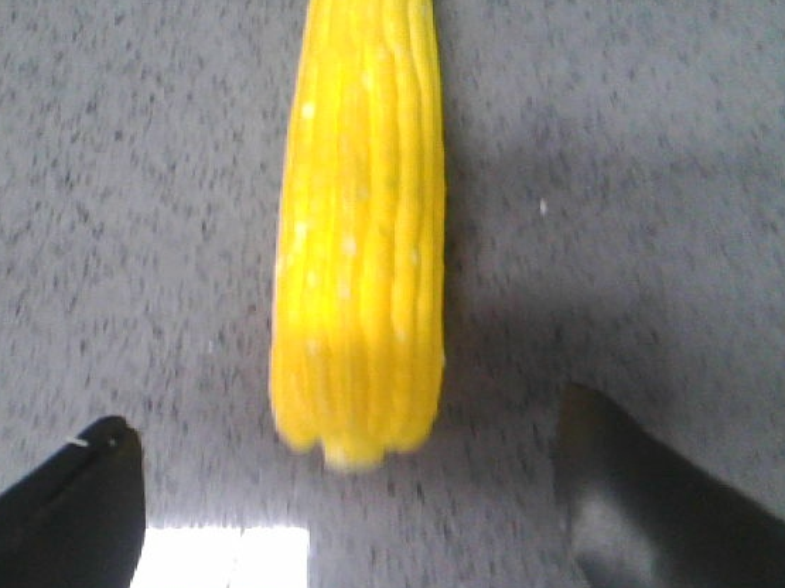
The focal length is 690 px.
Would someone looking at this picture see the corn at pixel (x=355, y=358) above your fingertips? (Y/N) Y.
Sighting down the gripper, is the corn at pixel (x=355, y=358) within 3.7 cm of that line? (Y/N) Y.
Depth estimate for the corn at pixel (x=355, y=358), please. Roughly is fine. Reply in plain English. Roughly 19 cm.
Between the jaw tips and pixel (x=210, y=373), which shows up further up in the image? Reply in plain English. Pixel (x=210, y=373) is further up in the image.
